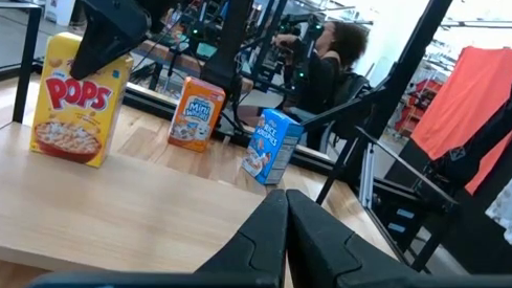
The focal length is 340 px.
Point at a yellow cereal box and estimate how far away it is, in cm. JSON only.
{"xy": [78, 103], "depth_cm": 34.5}
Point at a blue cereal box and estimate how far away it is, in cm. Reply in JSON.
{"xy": [277, 133], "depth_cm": 60.7}
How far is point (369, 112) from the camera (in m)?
0.791
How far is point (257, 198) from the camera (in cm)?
45.9
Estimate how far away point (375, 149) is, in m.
0.798
